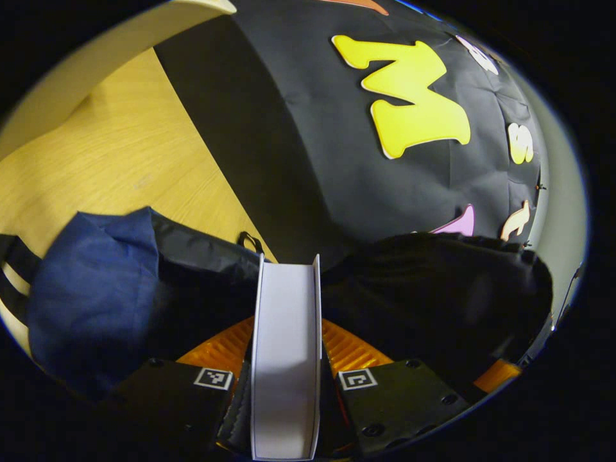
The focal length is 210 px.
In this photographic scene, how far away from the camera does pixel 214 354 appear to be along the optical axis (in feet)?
0.252

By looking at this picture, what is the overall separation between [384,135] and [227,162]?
349mm

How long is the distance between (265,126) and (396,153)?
29.4cm

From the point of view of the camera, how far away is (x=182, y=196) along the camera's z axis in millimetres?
236

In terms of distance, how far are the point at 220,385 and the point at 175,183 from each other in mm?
268

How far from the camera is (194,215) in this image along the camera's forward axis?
250 mm

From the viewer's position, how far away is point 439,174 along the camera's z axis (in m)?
0.445

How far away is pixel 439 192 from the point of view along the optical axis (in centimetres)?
47.7

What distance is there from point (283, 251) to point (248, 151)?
317mm

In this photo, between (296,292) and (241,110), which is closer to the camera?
(296,292)

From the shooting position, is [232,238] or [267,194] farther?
[267,194]

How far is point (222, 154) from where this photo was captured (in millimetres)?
383

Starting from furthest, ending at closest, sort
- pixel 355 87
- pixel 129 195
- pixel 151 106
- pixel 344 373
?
pixel 355 87
pixel 151 106
pixel 129 195
pixel 344 373

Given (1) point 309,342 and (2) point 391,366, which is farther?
(1) point 309,342

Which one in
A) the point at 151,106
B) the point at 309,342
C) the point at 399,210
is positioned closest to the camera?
the point at 309,342

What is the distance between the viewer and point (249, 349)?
0.088 meters

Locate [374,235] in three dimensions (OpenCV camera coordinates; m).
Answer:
(0.182, 0.012, 0.541)

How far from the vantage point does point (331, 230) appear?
1.722ft

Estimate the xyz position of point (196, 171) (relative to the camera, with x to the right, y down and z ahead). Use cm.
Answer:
(-18.1, -11.5, 29.0)

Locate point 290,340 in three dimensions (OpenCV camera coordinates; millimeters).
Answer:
(-8, 65, 93)

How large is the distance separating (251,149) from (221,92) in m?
0.160

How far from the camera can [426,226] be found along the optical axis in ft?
1.770

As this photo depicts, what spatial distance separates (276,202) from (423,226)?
42.2cm
